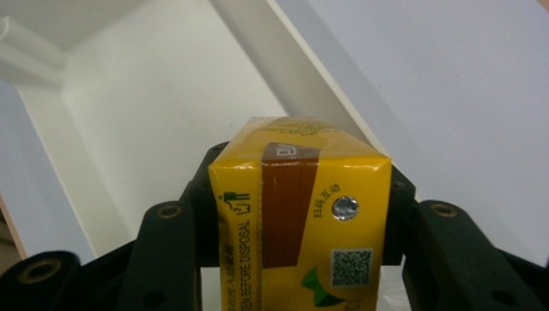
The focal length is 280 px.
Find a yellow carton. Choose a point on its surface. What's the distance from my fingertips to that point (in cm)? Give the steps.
Where the fingertips would meet: pixel (296, 171), depth ~ 11.2 cm
Yellow carton: pixel (299, 178), depth ~ 6.7 cm
Ahead = object depth - fingertip depth = 6.7 - 11.2 = -4.5 cm
Right of the fingertips ~ -0.3 cm
Down from the fingertips ~ -0.1 cm
Total distance = sqrt(ahead**2 + right**2 + down**2) = sqrt((-4.5)**2 + (-0.3)**2 + (-0.1)**2) = 4.5 cm
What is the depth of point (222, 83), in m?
0.255
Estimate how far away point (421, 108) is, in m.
0.237
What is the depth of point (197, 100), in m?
0.254
